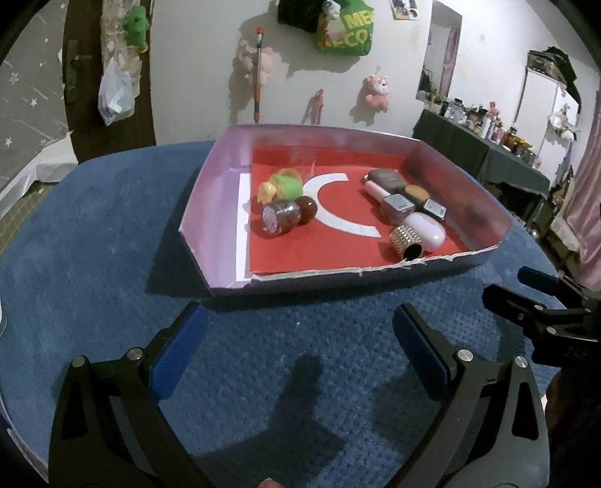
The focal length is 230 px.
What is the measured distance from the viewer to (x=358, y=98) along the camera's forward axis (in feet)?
4.12

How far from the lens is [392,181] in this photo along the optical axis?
0.30m

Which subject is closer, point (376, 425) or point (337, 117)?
point (376, 425)

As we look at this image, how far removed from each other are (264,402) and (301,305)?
0.08 meters

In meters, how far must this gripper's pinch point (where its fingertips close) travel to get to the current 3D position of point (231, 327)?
0.06

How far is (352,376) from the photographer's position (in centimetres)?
13.1

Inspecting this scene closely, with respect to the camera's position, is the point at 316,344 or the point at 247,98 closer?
the point at 316,344

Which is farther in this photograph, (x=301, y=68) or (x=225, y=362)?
(x=301, y=68)

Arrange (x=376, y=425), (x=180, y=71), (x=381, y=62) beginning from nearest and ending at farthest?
1. (x=376, y=425)
2. (x=180, y=71)
3. (x=381, y=62)

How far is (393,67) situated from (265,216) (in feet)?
5.09

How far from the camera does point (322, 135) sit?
0.31 metres

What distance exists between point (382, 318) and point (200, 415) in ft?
0.49

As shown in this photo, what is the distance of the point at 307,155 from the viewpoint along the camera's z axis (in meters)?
0.29

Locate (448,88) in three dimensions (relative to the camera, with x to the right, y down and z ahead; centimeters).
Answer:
(112.7, -113.8, 118.4)

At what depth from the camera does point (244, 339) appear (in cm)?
14.5

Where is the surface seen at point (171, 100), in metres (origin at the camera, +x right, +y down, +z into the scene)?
(-0.782, -0.868, 1.088)

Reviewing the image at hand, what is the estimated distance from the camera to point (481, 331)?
154 mm

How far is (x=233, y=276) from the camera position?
18.2 centimetres

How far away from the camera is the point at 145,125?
104.2cm

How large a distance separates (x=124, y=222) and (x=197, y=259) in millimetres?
163

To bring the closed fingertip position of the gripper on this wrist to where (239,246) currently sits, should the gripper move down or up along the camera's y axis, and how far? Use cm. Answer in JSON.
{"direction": "up", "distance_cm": 3.0}

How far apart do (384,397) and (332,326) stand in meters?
0.07

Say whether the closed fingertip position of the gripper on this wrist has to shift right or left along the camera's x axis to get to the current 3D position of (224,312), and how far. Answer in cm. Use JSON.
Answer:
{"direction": "left", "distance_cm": 5.4}

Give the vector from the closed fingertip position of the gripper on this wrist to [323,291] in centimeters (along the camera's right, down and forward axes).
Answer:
(2.0, 0.6, 4.9)

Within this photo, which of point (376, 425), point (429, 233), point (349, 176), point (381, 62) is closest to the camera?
point (376, 425)

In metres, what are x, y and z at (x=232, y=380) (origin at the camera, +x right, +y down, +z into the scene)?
(-0.041, 0.088, 0.122)

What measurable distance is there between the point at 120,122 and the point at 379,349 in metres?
1.29
